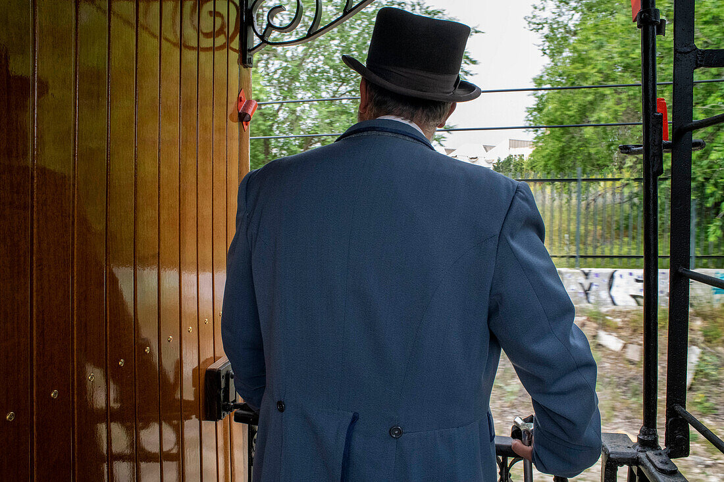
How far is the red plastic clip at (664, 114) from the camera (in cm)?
140.1
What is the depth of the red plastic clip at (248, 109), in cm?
192.2
